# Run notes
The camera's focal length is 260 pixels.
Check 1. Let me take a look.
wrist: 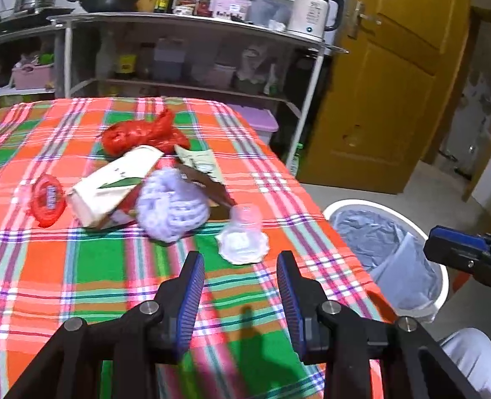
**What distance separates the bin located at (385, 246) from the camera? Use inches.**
17.8 in.

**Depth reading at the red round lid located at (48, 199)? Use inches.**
7.4 in.

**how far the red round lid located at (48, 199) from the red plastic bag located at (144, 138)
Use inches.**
5.8 in.

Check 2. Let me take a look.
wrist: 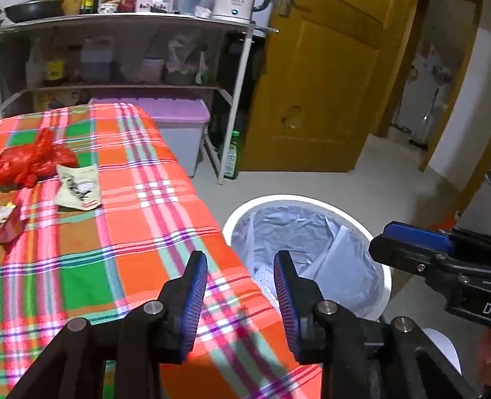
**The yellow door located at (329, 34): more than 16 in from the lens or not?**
Yes.

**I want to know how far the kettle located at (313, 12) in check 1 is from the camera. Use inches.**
29.6 in.

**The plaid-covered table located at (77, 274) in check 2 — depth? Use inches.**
7.1 in.

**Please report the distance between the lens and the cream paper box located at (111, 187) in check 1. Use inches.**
7.7 in.

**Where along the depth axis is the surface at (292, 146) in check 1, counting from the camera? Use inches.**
44.0 in.

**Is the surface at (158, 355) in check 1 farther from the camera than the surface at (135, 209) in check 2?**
No.

